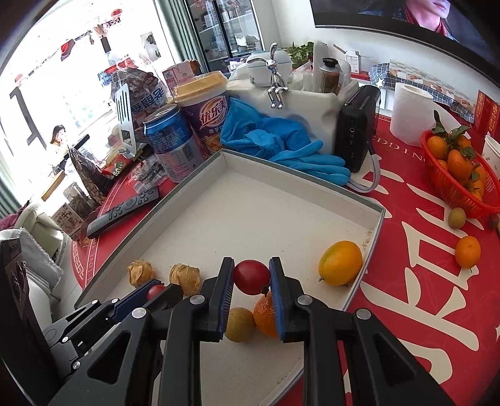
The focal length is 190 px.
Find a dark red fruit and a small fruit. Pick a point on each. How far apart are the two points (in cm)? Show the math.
Dark red fruit: at (250, 276), depth ≈ 10.9 cm
Small fruit: at (341, 262), depth ≈ 12.6 cm
Difference across the image ≈ 6.5 cm
Depth difference = 12.6 - 10.9 = 1.7 cm
Straight-line distance = √(difference across the image² + depth difference²) = √(6.5² + 1.7²) = 6.7 cm
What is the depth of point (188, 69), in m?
0.235
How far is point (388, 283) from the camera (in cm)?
13.3
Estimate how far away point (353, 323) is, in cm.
6.3
